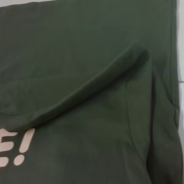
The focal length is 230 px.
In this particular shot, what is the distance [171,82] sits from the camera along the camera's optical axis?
0.948 ft

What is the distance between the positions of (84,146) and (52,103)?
0.268 feet

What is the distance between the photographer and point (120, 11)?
0.408 metres

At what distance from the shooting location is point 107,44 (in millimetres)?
367

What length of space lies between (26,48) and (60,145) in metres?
0.207

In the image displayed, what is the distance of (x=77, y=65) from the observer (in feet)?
1.165

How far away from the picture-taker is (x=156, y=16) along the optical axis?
375 mm

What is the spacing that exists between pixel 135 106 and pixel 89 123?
5.9 cm

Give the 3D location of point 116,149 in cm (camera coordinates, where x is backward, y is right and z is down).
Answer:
(-25.5, 2.7, 6.4)

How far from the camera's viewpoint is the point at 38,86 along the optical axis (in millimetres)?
347

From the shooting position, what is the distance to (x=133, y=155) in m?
0.246

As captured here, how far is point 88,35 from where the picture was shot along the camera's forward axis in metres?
0.392

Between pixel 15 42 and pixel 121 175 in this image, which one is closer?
pixel 121 175

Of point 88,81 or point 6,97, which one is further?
point 6,97

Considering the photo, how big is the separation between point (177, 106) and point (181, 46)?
10.3 cm

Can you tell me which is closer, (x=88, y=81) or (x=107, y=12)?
(x=88, y=81)

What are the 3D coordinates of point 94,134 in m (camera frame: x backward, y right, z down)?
(-0.275, 0.003, 0.051)
